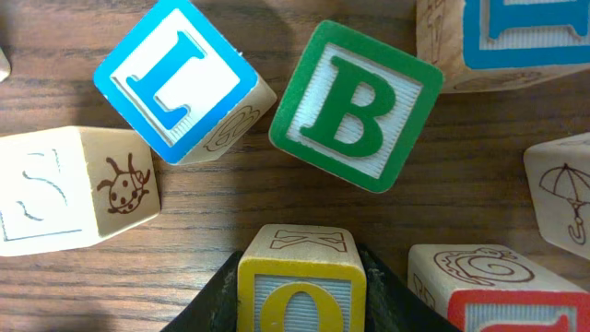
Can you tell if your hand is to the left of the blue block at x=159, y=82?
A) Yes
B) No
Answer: B
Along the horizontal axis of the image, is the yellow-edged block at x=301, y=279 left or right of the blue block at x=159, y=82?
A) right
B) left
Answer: A
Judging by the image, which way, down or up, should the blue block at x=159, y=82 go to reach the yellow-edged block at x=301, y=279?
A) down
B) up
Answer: A
